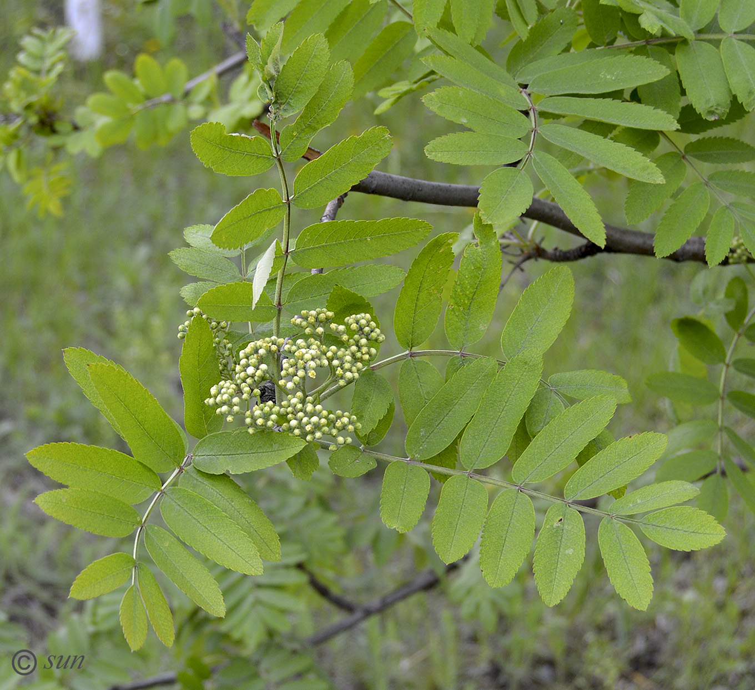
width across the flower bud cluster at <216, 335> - 0.9 inches.
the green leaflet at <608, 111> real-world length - 1.9 inches.
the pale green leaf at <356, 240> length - 1.8 inches.
